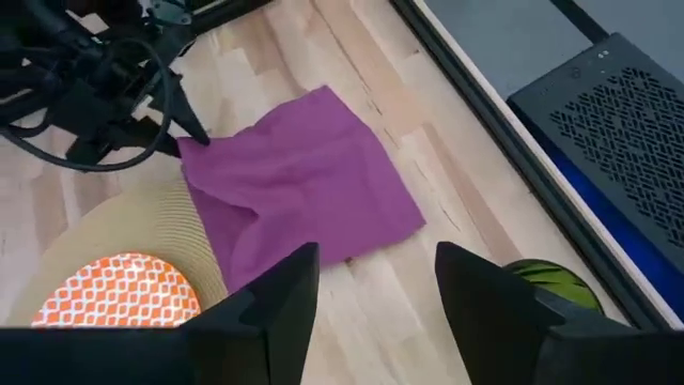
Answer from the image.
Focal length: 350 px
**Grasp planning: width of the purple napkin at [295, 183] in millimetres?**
242 mm

